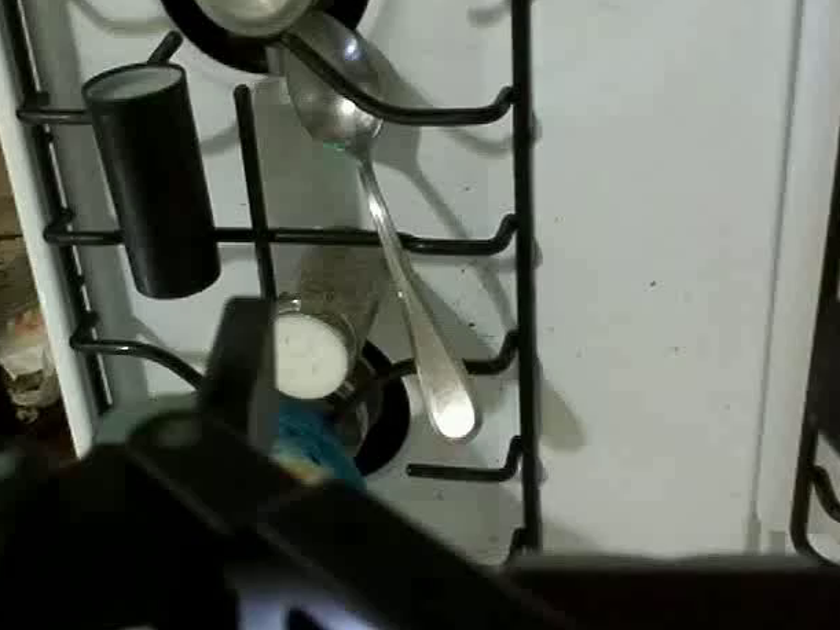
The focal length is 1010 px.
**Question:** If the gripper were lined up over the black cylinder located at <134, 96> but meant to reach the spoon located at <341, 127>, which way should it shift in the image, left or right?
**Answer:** right

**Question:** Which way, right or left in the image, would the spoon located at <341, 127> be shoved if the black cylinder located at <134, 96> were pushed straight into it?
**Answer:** right

